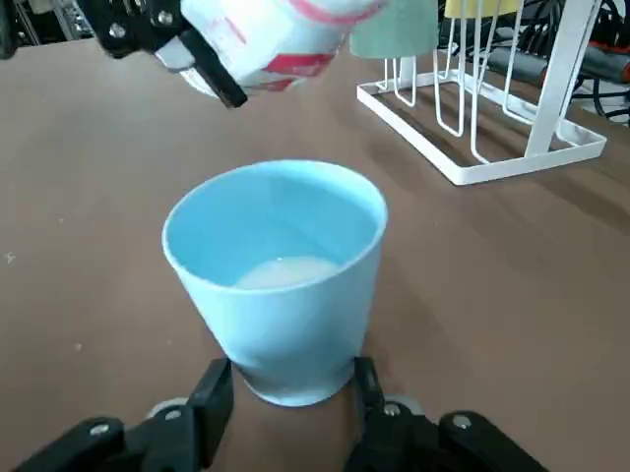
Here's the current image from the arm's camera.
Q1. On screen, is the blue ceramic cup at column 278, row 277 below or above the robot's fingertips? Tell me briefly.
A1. The blue ceramic cup at column 278, row 277 appears above the robot's fingertips in the picture.

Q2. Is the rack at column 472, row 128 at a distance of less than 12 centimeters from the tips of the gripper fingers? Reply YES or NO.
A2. NO

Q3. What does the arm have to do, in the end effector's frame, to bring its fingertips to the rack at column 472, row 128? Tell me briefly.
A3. Shift 13.2 centimeters right, 12.4 centimeters up and 16.1 centimeters forward.

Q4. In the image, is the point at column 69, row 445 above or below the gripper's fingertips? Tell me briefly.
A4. In the image, the point at column 69, row 445 is below the gripper's fingertips.

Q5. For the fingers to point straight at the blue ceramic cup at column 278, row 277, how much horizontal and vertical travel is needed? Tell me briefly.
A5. Shift it 0.8 centimeters left and 3.5 centimeters up.

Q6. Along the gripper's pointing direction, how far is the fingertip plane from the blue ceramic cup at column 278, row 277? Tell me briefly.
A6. About 1.7 centimeters, forward only.

